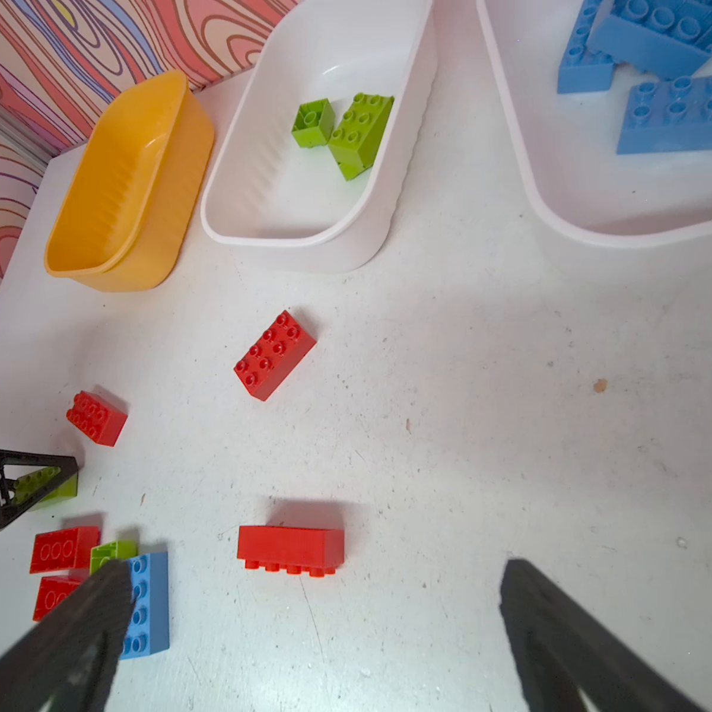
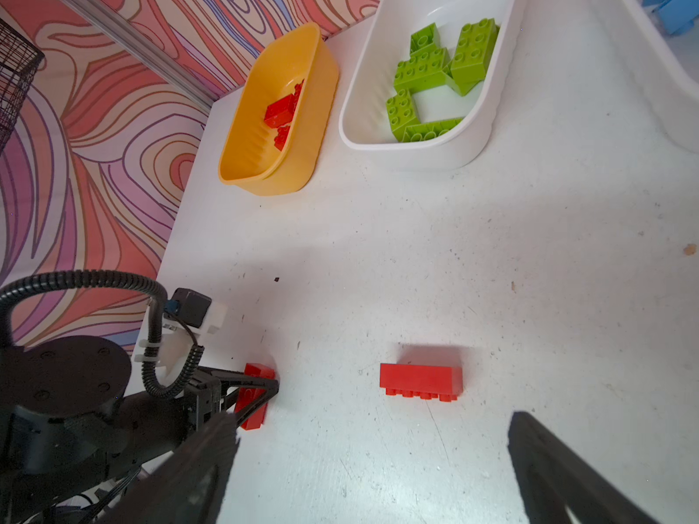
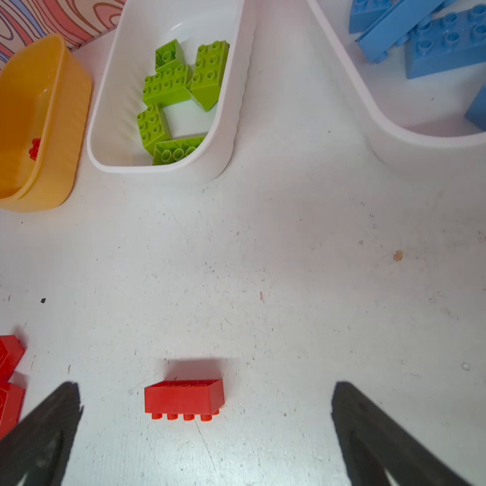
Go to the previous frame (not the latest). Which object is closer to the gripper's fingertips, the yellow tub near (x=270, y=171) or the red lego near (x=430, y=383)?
red lego
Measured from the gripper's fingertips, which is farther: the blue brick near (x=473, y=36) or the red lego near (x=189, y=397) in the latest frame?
blue brick
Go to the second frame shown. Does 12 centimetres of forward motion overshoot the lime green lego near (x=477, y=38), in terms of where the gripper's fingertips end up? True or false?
false
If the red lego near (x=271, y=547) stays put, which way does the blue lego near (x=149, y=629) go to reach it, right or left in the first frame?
right
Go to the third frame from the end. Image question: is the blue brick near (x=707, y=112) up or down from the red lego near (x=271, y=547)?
up
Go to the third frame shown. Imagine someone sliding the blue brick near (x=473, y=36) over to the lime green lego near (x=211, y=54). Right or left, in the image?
left
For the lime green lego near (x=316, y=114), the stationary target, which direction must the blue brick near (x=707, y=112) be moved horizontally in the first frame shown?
left
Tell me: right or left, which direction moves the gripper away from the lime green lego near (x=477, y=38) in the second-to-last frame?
left
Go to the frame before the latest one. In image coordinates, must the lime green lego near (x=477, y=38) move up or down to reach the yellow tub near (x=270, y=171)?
down
